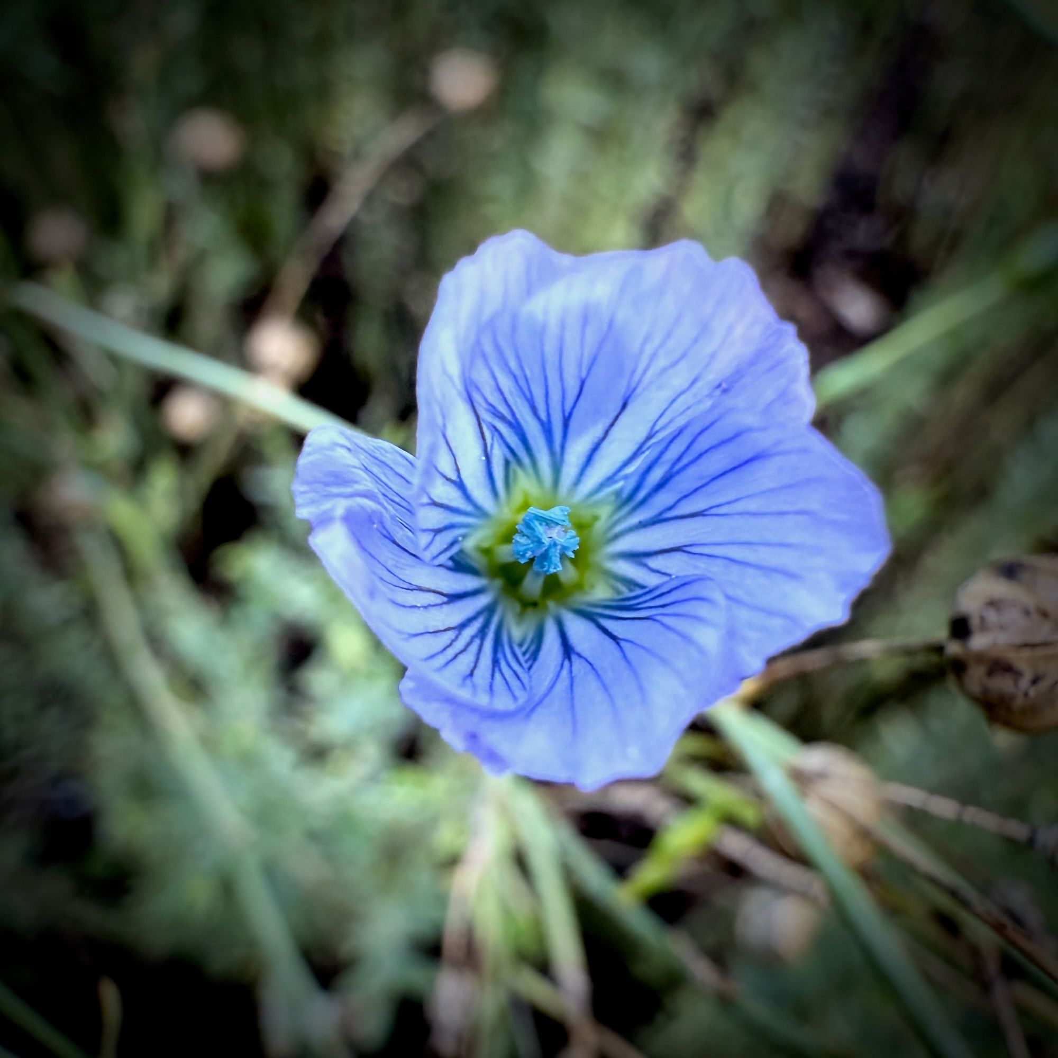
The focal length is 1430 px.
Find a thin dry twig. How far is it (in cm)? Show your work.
Location: (343, 208)
Edges: (260, 316), (421, 107)
Size in pixels = √((421 − 260)² + (316 − 107)²) = 264 px
True size ≈ 1.8 cm
Depth = focal length × true size / size in pixels = 1430 × 1.8 / 264 = 9.8 cm
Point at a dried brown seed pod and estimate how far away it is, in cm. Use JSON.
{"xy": [837, 800], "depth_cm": 7.5}
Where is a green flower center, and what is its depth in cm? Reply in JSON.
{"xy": [543, 550], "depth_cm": 6.8}
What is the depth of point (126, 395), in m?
0.099
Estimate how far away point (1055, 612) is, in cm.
6.5
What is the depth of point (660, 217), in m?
0.099
